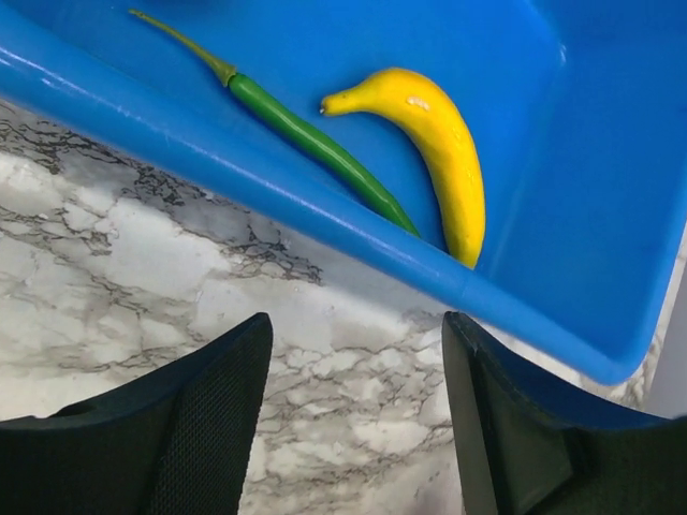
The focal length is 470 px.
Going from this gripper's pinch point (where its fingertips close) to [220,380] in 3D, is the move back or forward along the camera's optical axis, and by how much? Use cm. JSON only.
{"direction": "back", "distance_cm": 5.0}

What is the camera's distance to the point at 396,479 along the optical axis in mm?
354

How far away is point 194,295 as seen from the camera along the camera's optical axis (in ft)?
0.84

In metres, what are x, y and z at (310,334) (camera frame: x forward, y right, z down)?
(0.298, -0.020, 0.049)

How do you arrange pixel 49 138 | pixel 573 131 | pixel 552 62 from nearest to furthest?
pixel 49 138 < pixel 573 131 < pixel 552 62

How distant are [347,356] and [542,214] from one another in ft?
0.63

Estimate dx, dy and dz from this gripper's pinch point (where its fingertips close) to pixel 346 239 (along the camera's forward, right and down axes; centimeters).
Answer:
(0.9, -0.3, -2.6)

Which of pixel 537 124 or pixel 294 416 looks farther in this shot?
pixel 537 124

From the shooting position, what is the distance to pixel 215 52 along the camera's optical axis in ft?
0.80

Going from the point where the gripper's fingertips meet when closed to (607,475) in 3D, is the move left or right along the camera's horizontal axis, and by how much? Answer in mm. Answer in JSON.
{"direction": "right", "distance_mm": 25}

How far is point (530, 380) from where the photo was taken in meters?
0.09

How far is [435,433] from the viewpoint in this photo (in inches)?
14.70

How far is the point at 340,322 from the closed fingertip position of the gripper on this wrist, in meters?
0.16

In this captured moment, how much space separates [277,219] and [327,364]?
0.18 metres

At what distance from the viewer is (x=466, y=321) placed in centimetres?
13.1

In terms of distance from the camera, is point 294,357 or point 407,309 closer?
point 294,357

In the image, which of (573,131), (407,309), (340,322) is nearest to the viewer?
(340,322)

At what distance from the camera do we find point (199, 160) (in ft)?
0.42

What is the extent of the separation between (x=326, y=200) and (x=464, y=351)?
6.8cm

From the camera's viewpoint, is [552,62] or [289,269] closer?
[289,269]

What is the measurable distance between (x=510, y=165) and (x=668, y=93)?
0.397 ft

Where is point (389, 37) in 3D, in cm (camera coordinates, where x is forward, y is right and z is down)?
(30.2, 3.0, -14.3)

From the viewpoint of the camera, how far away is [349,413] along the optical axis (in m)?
0.32

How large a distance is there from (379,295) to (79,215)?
0.605 ft

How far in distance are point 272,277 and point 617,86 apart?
0.30 meters

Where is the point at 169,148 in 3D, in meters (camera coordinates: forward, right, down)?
(0.124, -0.045, -0.028)

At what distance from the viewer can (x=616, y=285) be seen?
0.29 metres
